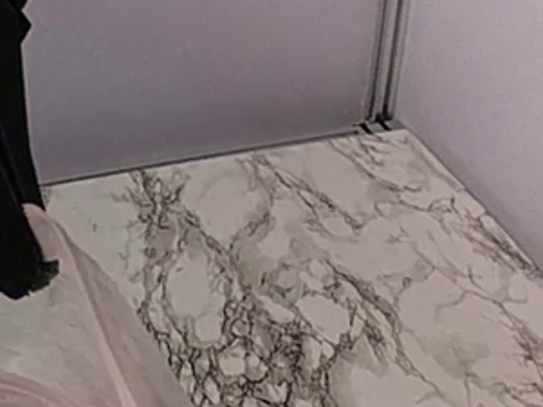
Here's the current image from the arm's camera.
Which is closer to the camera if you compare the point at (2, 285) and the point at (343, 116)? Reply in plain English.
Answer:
Weighing the point at (2, 285) against the point at (343, 116) for camera distance, the nearer is the point at (2, 285).
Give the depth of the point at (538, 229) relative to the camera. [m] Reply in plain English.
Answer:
The camera is separated from the point at (538, 229) by 0.628 meters.
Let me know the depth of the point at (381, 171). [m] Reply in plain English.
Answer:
The point at (381, 171) appears at a camera distance of 0.731 meters.
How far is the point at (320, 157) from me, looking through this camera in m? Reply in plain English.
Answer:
The point at (320, 157) has a depth from the camera of 0.746 meters.
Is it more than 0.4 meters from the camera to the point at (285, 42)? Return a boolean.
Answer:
true
